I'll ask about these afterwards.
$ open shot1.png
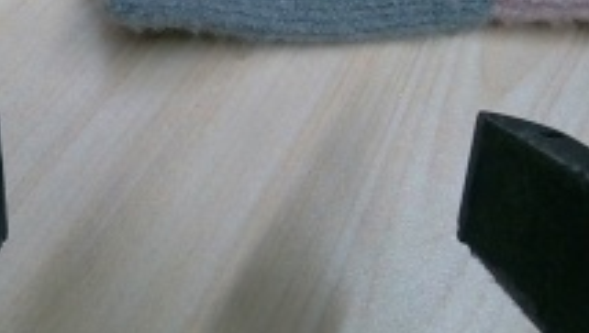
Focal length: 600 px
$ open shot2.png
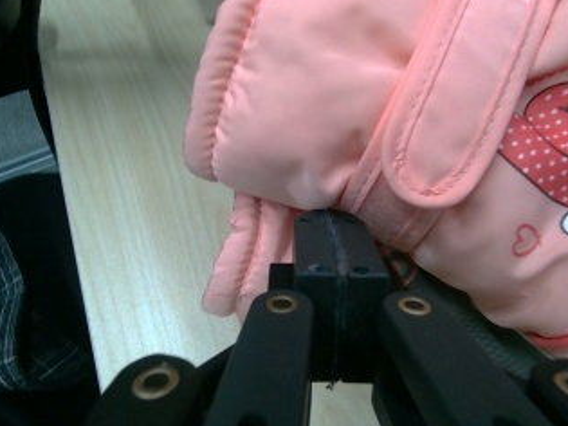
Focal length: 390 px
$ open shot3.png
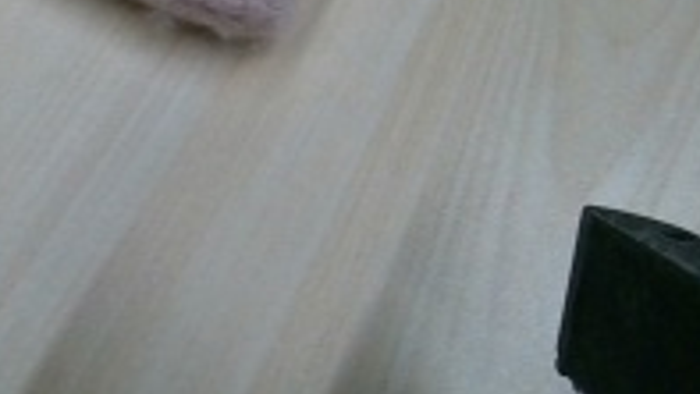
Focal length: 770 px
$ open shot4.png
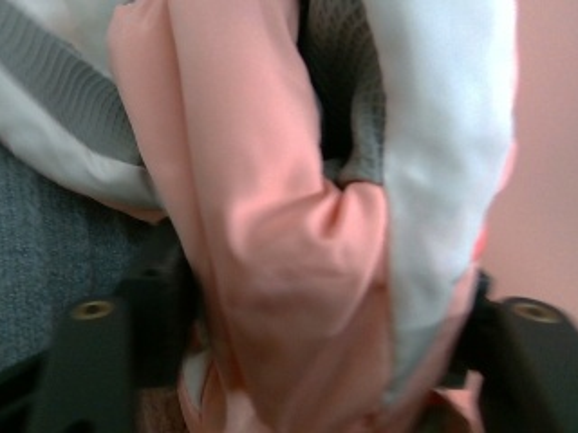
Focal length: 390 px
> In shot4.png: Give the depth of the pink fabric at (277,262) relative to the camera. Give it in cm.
about 6.8 centimeters
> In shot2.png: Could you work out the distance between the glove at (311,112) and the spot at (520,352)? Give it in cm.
about 8.9 centimeters
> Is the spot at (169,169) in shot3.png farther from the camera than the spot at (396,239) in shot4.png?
yes
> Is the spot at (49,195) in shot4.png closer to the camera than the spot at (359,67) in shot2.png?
no
